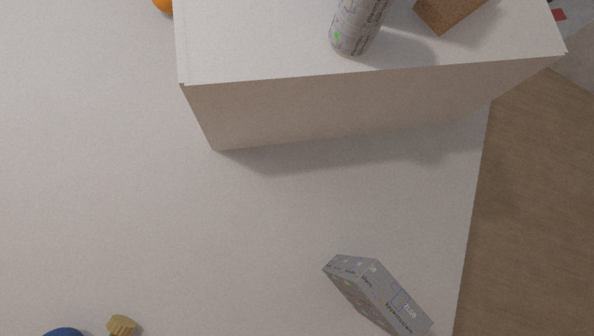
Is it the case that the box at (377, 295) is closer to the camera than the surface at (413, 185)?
yep

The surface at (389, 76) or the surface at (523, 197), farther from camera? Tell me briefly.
The surface at (523, 197) is the farther one.

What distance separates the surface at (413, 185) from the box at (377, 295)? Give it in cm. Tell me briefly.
They're about 29.7 cm apart.

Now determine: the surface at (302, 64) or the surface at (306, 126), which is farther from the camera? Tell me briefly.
I think the surface at (306, 126).

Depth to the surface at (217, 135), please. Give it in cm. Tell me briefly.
Around 47.4 cm.

